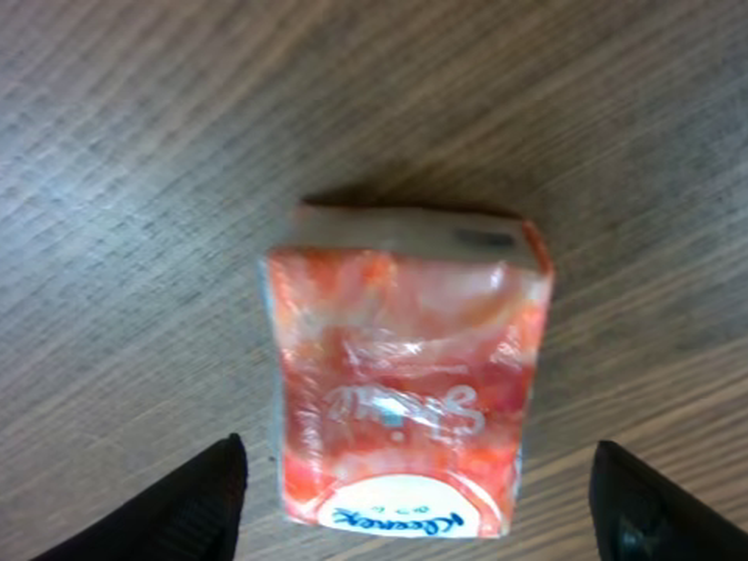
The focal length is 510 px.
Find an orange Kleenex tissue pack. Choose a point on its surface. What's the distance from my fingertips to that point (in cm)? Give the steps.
Where the fingertips would meet: at (416, 464), depth ~ 9.5 cm
Orange Kleenex tissue pack: at (410, 287), depth ~ 8.8 cm
Ahead = object depth - fingertip depth = 8.8 - 9.5 = -0.7 cm
Right of the fingertips ~ -0.1 cm
Down from the fingertips ~ -3.3 cm
Distance = sqrt(ahead**2 + right**2 + down**2) = sqrt((-0.7)**2 + (-0.1)**2 + (-3.3)**2) = 3.4 cm
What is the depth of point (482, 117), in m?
0.100
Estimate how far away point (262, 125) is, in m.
0.104
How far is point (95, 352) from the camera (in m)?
0.133
